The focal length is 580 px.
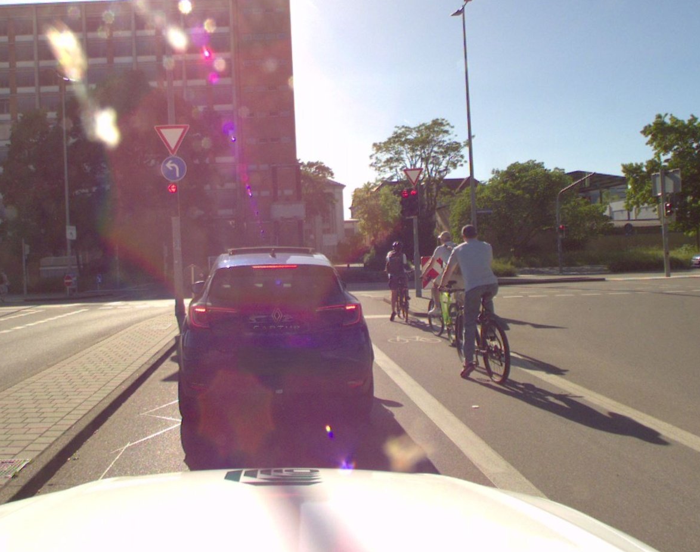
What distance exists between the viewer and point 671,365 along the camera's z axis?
8.20 m

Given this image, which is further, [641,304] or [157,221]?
[157,221]

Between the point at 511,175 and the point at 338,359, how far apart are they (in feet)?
145

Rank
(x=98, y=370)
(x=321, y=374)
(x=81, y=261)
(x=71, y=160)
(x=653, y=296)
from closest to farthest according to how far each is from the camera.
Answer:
(x=321, y=374), (x=98, y=370), (x=653, y=296), (x=71, y=160), (x=81, y=261)

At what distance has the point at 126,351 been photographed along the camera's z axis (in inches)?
324

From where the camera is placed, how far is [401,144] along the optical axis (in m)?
70.5

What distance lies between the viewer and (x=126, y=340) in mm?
9245

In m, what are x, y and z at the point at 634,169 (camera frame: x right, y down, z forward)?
(22.70, -8.75, 51.27)

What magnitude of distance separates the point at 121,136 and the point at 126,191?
15.9ft

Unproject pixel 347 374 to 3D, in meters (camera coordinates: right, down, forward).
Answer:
(-0.07, 0.83, 5.06)

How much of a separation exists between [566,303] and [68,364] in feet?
41.2

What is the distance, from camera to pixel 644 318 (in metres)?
12.7

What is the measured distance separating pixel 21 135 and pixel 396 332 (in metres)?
48.2

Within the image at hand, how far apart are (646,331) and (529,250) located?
47.2 m

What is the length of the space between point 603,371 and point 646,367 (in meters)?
0.65

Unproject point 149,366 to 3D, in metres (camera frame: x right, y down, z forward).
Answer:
(-2.60, 1.14, 7.11)

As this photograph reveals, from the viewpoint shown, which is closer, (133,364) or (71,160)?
(133,364)

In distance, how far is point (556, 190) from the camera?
142 ft

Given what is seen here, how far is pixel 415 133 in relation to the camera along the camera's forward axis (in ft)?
226

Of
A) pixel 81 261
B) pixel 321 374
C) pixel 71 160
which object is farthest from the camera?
pixel 81 261

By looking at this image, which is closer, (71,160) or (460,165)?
(71,160)

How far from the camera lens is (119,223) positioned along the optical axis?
47.6 meters

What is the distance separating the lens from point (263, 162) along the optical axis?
78.3 metres
